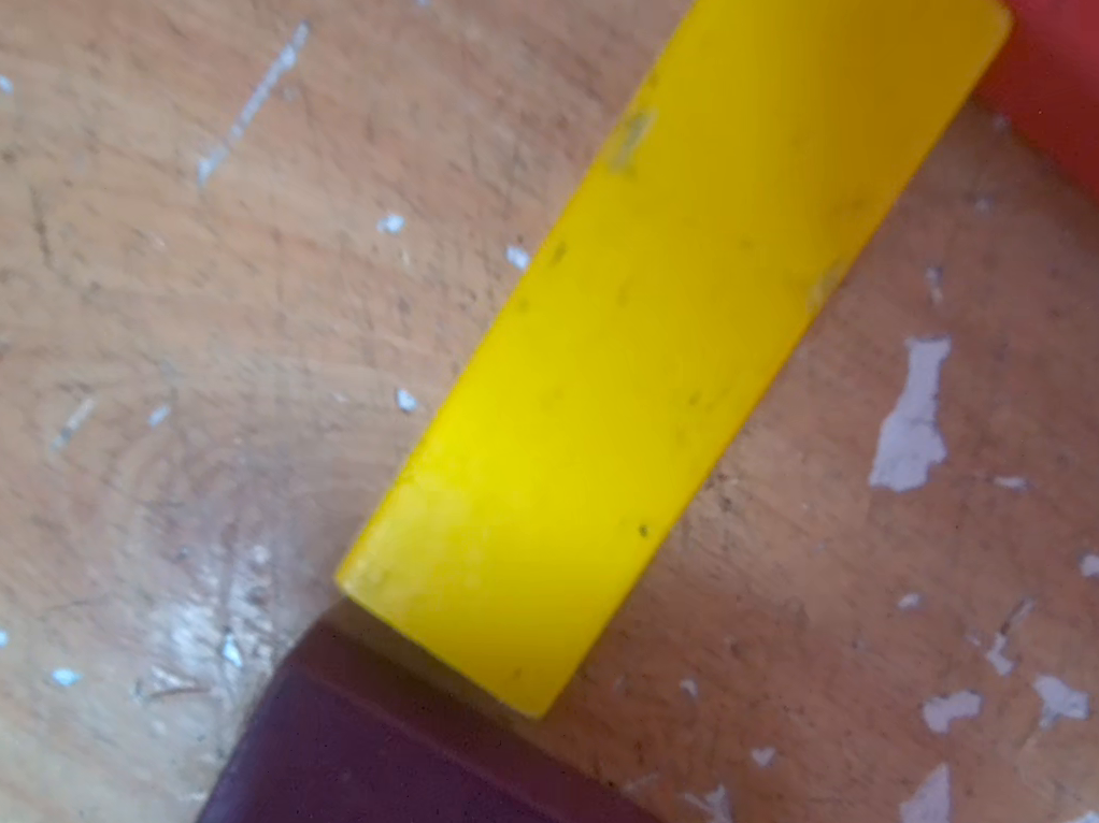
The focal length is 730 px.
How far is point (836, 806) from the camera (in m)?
0.11
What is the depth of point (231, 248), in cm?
9.4
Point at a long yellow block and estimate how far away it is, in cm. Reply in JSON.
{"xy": [840, 35], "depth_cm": 8.1}
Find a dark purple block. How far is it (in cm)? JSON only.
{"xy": [388, 814], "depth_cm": 9.1}
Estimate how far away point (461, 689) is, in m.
0.10
